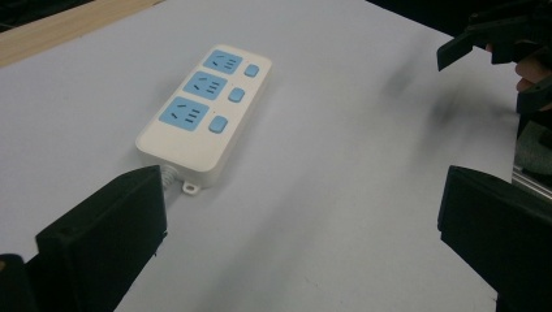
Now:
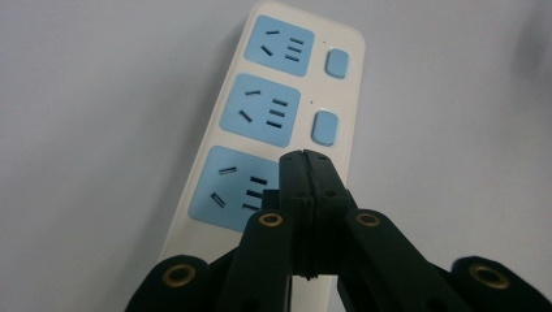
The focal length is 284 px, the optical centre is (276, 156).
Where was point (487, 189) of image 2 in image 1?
[350, 146]
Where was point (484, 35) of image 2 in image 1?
[367, 72]
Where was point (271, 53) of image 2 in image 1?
[216, 64]
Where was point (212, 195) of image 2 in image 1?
[171, 114]
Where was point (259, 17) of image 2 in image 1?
[215, 50]
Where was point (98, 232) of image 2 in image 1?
[115, 138]
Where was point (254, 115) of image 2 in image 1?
[200, 87]
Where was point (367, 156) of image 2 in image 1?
[272, 122]
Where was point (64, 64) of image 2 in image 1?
[116, 71]
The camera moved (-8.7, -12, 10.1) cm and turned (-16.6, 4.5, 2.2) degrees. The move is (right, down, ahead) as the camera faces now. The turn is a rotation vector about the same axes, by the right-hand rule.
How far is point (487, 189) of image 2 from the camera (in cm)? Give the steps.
In image 1: (350, 146)
Lens distortion: small
With the camera's turn undone = (350, 146) rotated by (16.6, -4.5, -2.2) degrees = (328, 59)
Shift in x = 328 − 487 = -159 px
Pixels from centre = 328 − 276 = 52 px
Depth = (focal length × move right − pixels from centre × move ahead) / shift = (284 × (-8.7) − 52 × 10.1) / (-159) = (-2470.8 − 525.2) / (-159) = -2996 / (-159) = 18.8 cm
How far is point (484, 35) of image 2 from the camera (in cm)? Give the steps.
In image 1: (367, 72)
Lens distortion: small
With the camera's turn undone = (367, 72) rotated by (16.6, -4.5, -2.2) degrees = (349, -29)
Shift in x = 349 − 484 = -135 px
Pixels from centre = 349 − 276 = 73 px
Depth = (focal length × move right − pixels from centre × move ahead) / shift = (284 × (-8.7) − 73 × 10.1) / (-135) = (-2470.8 − 737.3) / (-135) = -3208.1 / (-135) = 23.8 cm
